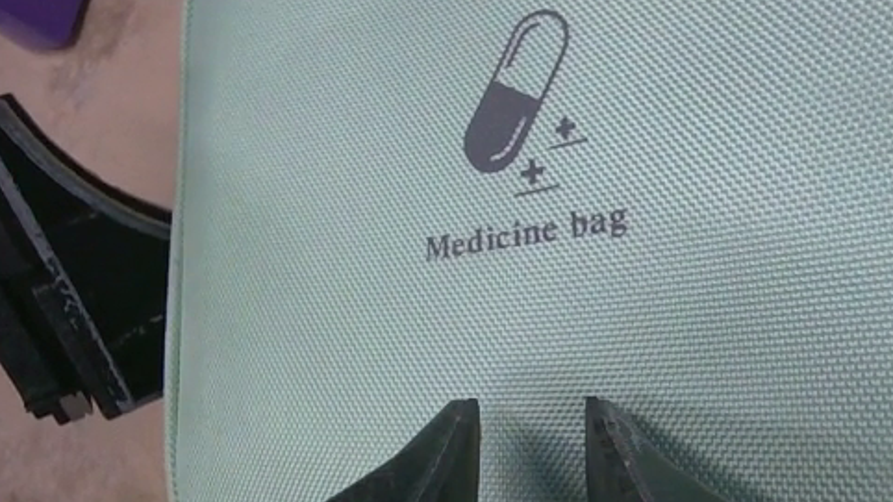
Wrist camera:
how long is the thing, the pill logo located at (530, 58)
(in inches)
Roughly 1.5 inches

Depth to the pill logo located at (530, 58), please. (in inches)
Roughly 6.5 inches

